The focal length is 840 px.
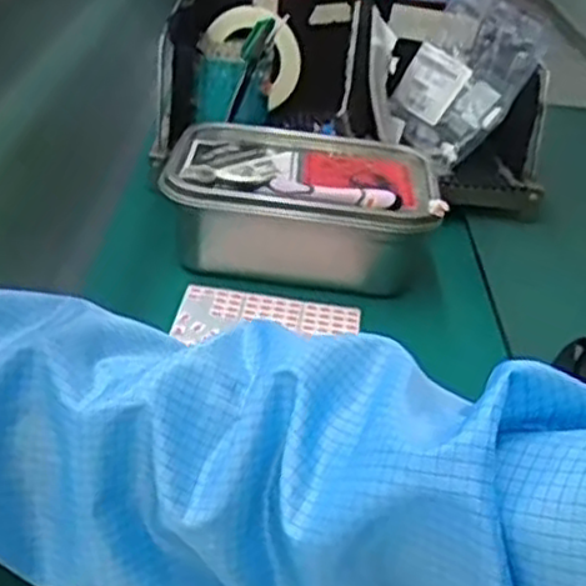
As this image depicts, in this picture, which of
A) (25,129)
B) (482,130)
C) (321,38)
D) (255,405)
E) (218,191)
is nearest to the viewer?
(255,405)

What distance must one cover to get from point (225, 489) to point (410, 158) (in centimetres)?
53.3

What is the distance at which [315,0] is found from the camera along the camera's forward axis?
975 mm

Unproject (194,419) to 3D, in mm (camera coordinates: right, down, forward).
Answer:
(-42, 54, 354)

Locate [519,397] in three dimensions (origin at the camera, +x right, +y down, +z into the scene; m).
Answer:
(0.080, 0.037, 0.298)

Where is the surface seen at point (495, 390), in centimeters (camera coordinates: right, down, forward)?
(6.9, 3.4, 28.9)

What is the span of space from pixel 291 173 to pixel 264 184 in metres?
0.04

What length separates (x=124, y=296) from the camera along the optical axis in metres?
0.77

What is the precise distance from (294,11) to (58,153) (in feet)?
1.20

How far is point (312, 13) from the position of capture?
0.99m

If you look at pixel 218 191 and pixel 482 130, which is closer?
pixel 218 191

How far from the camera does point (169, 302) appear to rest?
74.9cm

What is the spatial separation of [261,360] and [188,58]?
0.54m

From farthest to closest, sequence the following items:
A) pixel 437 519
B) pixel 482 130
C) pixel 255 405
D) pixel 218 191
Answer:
1. pixel 482 130
2. pixel 218 191
3. pixel 255 405
4. pixel 437 519

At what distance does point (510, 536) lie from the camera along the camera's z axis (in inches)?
10.72

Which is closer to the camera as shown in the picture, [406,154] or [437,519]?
[437,519]

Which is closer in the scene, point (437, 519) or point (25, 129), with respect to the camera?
point (437, 519)

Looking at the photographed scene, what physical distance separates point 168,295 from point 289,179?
148mm

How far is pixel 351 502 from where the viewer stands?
0.30 m

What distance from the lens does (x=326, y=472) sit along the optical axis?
1.076 ft

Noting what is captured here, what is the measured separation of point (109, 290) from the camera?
0.78 meters

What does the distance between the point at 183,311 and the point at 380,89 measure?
31.8cm

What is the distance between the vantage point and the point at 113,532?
36.3 centimetres
